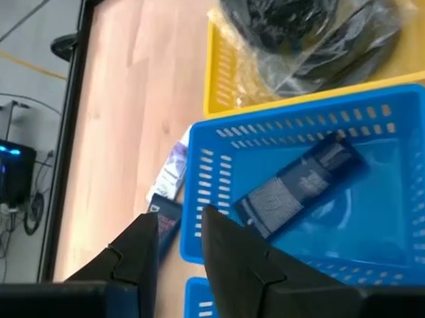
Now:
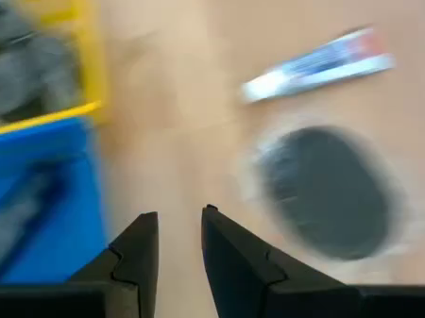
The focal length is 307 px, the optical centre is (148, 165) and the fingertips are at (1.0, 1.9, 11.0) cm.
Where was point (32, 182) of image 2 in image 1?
[325, 155]
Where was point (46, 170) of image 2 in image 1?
[345, 144]
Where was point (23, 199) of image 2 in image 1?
[306, 172]
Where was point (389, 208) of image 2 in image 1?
out of view
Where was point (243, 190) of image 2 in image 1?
out of view
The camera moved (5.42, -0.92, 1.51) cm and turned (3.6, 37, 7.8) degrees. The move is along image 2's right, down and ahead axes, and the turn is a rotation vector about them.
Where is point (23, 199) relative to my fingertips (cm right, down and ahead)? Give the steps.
Match in image 1: (306, 172)
Lens distortion: small
Corrected for the turn = (306, 172) rotated by (-3.6, -37, -7.8) degrees = (97, 184)
Disparity in x = 97 - 23 = 74 px
Pixels from centre = 97 - 148 = -51 px
Depth = (focal length * move right - pixels from centre * move ahead) / disparity = (307 * 5.42 - (-51) * 1.51) / 74 = (1663.94 - (-77.01)) / 74 = 1740.95 / 74 = 23.5 cm
Right of the camera = (x - centre x) * depth / focal length = (23 - 148) * 23.5 / 307 = -9.6 cm
Down from the camera = (y - centre y) * depth / focal length = (199 - 165) * 23.5 / 307 = 2.6 cm
From the fingertips = (right, down, depth) - fingertips = (-9.6, 2.6, 23.5) - (1.0, 1.9, 11.0) = (-10.6, 0.7, 12.5) cm
Is that point where the fingertips would close? no
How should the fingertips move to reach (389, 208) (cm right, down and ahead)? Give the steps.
Match in image 1: out of view, so can't triangulate
Estimated depth: about 20.5 cm
Right of the camera: about 16.3 cm
Down from the camera: about 2.9 cm
From the fingertips = (right, down, depth) - fingertips = (16.3, 2.9, 20.5) - (1.0, 1.9, 11.0) = (15.3, 1.0, 9.5) cm
Is that point where the fingertips would close? no
